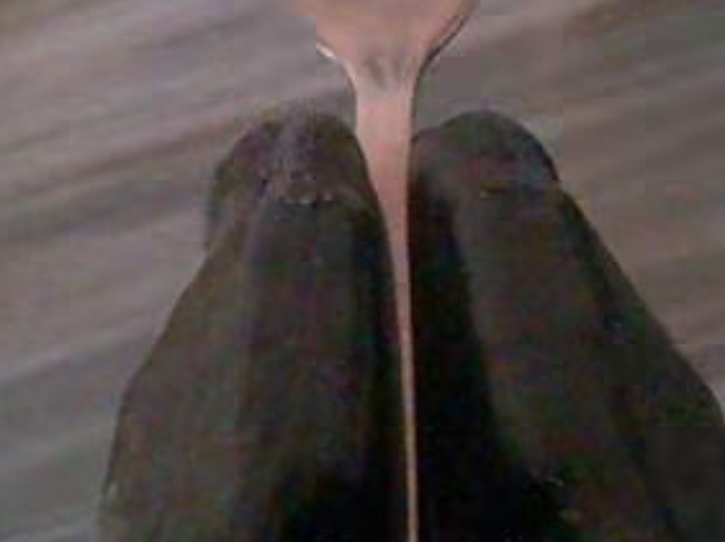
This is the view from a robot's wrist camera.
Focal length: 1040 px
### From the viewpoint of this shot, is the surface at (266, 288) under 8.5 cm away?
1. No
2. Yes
2

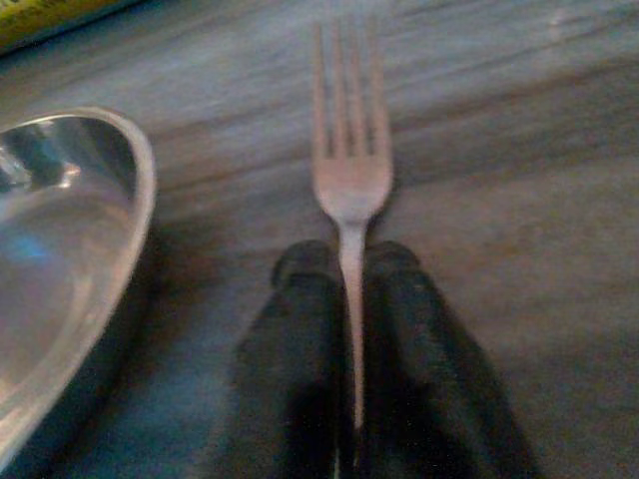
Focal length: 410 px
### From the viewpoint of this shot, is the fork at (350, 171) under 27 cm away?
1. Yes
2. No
1

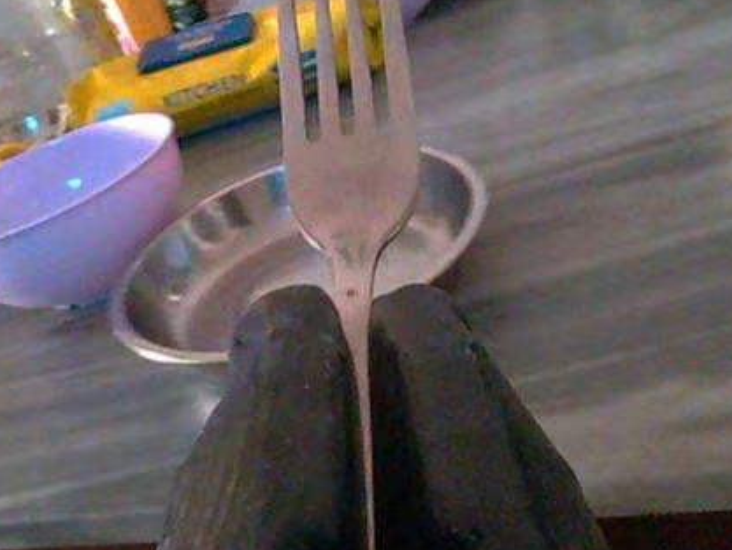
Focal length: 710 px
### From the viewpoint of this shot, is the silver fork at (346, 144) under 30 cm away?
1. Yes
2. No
1

